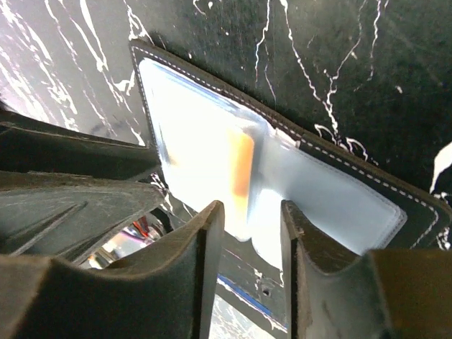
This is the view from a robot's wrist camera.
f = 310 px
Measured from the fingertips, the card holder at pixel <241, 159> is 0.9 in away.
